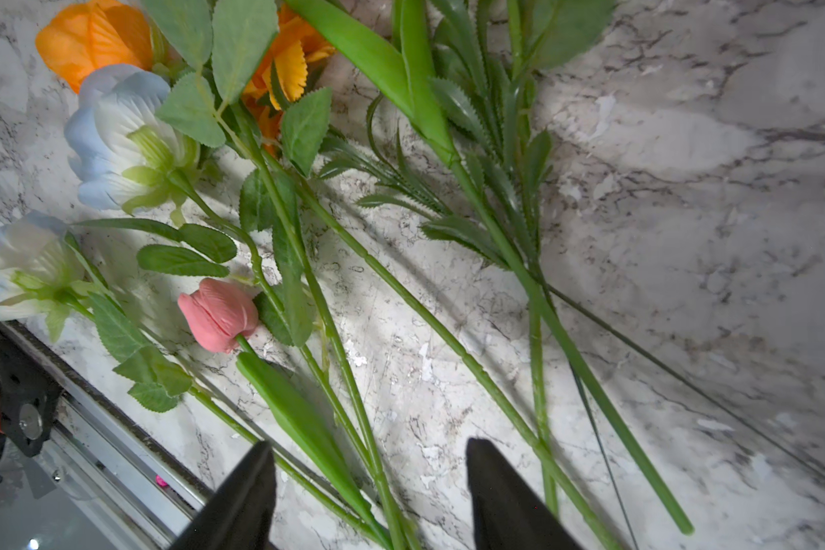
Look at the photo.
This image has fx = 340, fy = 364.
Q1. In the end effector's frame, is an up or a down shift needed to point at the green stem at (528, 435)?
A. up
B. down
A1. B

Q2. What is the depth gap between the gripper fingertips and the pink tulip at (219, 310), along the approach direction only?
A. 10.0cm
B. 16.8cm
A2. A

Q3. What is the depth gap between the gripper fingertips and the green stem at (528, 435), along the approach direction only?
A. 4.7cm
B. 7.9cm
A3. A

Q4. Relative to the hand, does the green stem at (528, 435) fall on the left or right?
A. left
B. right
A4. B

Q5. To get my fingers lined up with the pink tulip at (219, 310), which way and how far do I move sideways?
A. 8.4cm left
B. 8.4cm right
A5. A

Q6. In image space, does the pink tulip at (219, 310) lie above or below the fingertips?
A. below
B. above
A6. B

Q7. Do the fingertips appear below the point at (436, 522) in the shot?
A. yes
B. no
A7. B

